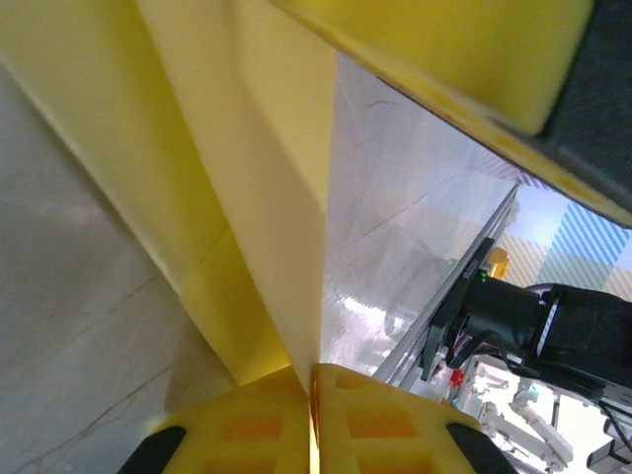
Let me know the depth of pixel (347, 352).
a. 6.5 centimetres b. 14.2 centimetres c. 9.6 centimetres
b

what is distance of pixel (322, 75) to the camera
a. 3.3 centimetres b. 14.9 centimetres c. 31.7 centimetres d. 7.0 centimetres
d

Measure how far pixel (322, 75) and pixel (411, 311) are from each other.
a. 47.0 centimetres b. 76.7 centimetres c. 28.8 centimetres d. 17.6 centimetres
d

Checking: how far is pixel (328, 273) from my camera right now?
a. 5.5 centimetres b. 10.3 centimetres c. 3.0 centimetres
b

Tell which is farther away: pixel (602, 372) or pixel (411, 311).
a. pixel (602, 372) b. pixel (411, 311)
a

